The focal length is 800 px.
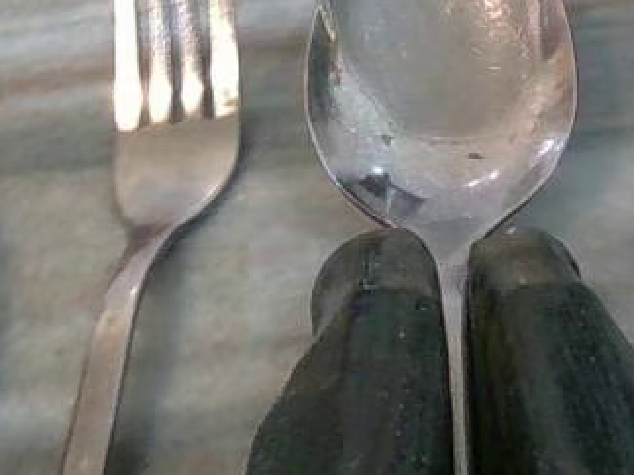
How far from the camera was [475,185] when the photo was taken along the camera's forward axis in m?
0.12

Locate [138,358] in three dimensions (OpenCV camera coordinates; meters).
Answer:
(-0.025, 0.017, 0.115)

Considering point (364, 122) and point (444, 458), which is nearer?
point (444, 458)

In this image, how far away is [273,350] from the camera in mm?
110

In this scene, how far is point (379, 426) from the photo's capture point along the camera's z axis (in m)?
0.06

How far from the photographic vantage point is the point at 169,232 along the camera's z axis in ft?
0.42

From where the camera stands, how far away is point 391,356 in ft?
0.23

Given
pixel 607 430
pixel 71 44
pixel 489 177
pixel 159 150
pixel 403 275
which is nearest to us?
pixel 607 430

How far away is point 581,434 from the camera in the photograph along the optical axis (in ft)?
0.20

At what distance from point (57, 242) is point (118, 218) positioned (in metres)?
0.01

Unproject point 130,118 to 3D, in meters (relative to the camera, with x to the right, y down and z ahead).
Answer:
(-0.034, -0.022, 0.150)

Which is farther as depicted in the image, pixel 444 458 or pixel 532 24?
pixel 532 24

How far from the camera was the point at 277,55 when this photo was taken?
15.4 centimetres

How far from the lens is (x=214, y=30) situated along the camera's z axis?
0.534 feet

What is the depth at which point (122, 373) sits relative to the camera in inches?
4.35

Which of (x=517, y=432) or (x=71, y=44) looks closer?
(x=517, y=432)

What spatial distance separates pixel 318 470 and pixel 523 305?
2.7 cm

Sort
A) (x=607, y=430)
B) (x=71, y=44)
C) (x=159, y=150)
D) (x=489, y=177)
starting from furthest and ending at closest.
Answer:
(x=71, y=44) > (x=159, y=150) > (x=489, y=177) > (x=607, y=430)

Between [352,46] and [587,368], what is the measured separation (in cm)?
7.1

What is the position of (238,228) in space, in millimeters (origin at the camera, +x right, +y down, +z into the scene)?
(-12, -1, 127)
